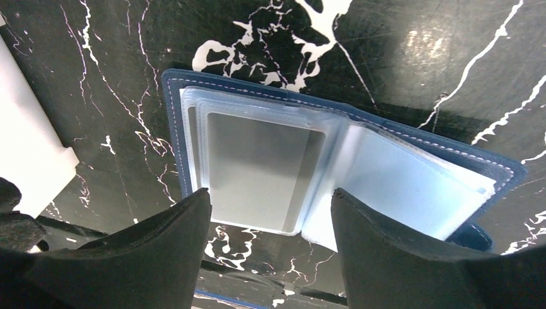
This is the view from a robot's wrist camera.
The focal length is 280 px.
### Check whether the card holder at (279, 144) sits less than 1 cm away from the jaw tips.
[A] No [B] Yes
A

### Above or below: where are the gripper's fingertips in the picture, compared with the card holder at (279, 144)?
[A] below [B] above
A

